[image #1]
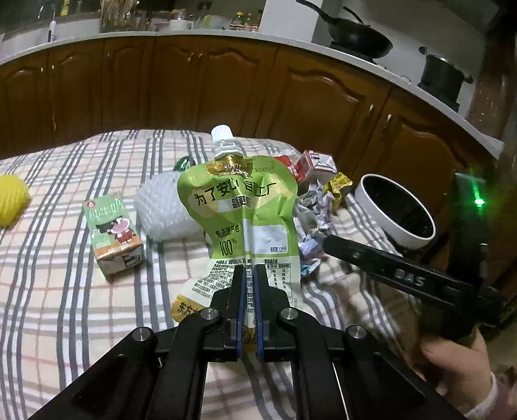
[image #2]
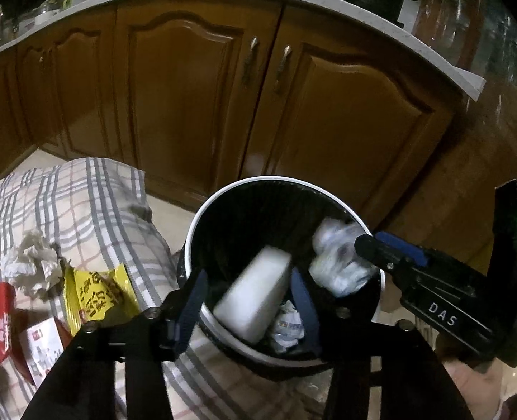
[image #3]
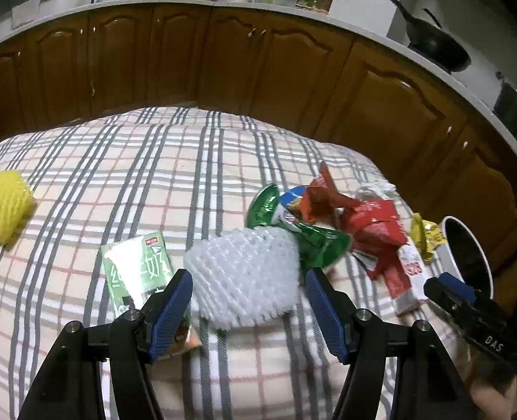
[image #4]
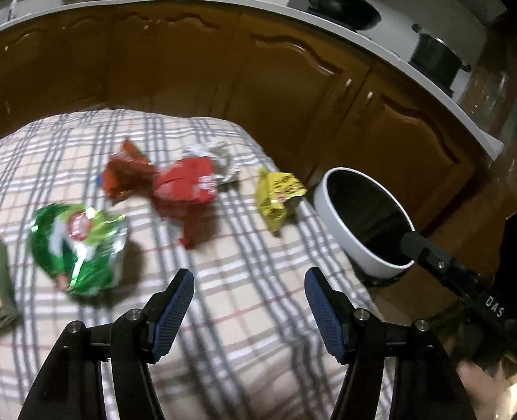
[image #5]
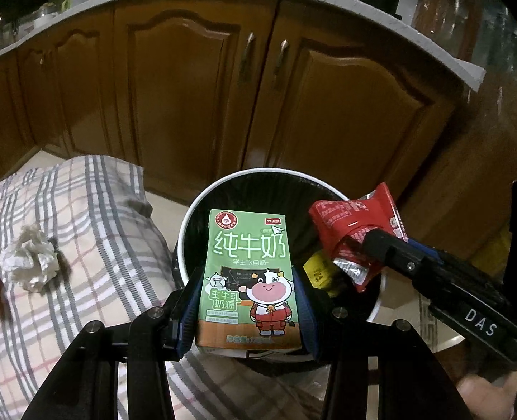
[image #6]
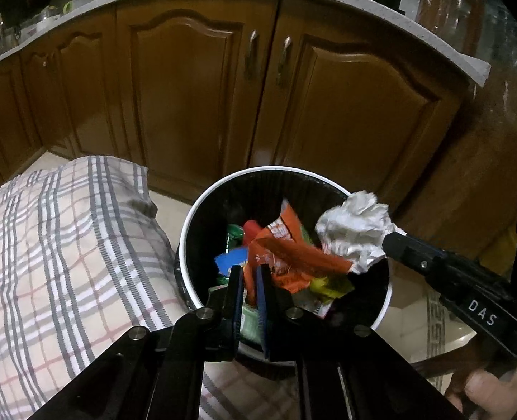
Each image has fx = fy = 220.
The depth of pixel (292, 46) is 35.8 cm.
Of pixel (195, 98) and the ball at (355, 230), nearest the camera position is the ball at (355, 230).
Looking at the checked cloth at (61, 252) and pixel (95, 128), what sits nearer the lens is the checked cloth at (61, 252).
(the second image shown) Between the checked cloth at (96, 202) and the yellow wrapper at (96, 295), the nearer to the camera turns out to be the yellow wrapper.
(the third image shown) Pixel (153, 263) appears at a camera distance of 12.9 cm.
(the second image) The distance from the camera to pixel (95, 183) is 21.3 cm.
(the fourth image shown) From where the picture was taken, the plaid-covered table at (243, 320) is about 16.3 cm away.
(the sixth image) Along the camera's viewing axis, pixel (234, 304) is 8.4 cm out.
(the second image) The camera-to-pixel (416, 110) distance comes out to 36.6 cm.
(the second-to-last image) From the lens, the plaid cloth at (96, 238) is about 15.9 cm away.
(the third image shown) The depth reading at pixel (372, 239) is 19.2 cm.
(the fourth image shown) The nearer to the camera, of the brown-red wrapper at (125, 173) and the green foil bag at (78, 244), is the green foil bag.
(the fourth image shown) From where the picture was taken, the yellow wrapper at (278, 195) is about 22.8 cm away.
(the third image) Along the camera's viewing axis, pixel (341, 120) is 73.2 cm out.
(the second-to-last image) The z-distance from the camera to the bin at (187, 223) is 18.0 cm.
